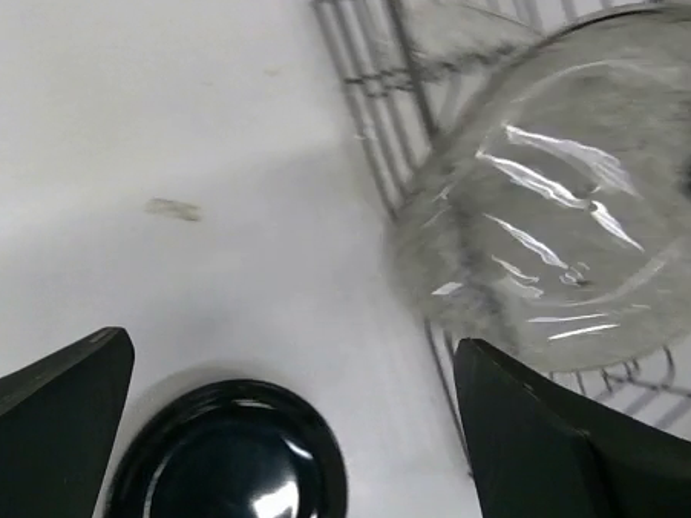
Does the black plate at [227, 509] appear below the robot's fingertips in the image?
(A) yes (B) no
A
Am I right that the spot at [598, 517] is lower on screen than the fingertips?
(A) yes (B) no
A
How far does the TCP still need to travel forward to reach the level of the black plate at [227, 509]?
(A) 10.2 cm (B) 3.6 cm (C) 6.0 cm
B
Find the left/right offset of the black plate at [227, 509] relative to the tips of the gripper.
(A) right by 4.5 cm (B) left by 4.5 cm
B
